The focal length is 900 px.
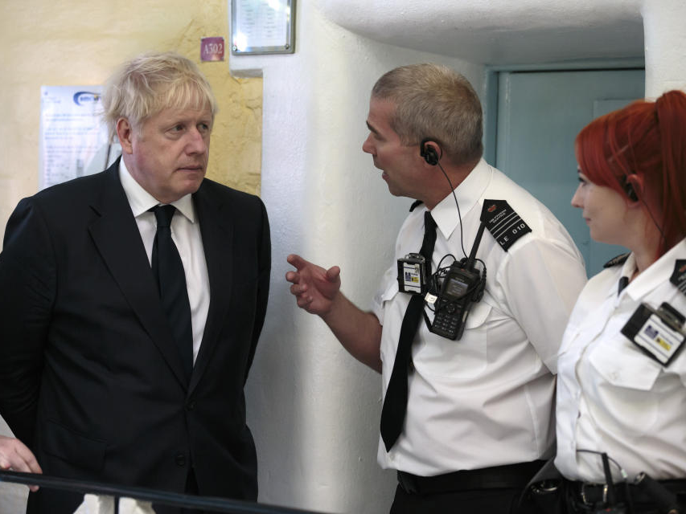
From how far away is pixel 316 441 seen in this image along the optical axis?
10.3 ft

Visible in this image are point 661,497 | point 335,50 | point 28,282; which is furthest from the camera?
point 335,50

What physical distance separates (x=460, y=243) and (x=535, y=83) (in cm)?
123

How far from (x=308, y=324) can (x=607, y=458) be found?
4.79 ft

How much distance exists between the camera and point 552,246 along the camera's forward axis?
2348 mm

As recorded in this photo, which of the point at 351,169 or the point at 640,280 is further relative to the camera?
the point at 351,169

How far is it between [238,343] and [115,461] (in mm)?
478

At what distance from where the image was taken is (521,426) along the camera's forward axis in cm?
238

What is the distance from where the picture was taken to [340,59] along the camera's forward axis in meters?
3.05

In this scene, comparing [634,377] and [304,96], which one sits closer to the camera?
[634,377]

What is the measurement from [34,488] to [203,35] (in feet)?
5.92

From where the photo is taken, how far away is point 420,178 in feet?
8.30

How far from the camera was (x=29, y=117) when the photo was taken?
12.2 ft

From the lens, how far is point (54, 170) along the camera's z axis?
3.66 m

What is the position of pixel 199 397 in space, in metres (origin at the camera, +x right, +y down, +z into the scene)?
(-0.40, 0.39, 2.50)

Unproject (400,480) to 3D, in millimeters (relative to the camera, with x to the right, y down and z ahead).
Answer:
(165, 638, 2558)

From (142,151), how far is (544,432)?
1.34 metres

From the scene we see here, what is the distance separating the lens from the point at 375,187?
10.6 ft

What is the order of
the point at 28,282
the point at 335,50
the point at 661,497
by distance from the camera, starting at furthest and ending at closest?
the point at 335,50 → the point at 28,282 → the point at 661,497

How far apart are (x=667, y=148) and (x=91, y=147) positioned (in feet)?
8.04

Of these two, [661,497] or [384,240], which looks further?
[384,240]

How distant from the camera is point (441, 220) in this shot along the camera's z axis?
254cm

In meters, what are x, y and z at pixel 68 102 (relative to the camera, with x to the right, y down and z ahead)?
(-1.10, -0.62, 3.62)
